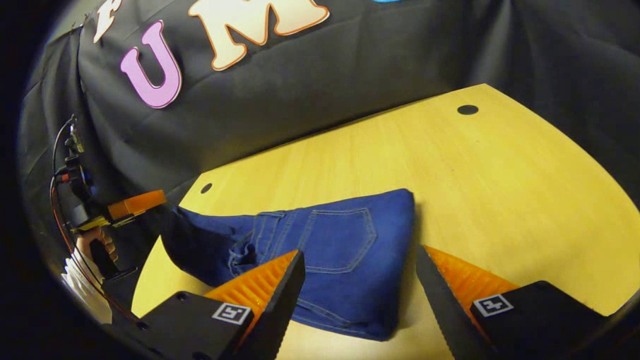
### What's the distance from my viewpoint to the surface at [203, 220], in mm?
About 519 mm.

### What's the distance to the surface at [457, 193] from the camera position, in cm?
About 30.8 cm.

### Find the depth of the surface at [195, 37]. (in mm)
About 484 mm.

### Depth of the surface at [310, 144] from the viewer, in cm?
About 66.5 cm.

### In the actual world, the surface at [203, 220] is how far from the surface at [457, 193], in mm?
About 563 mm.

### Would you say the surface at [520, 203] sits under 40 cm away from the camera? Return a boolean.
True

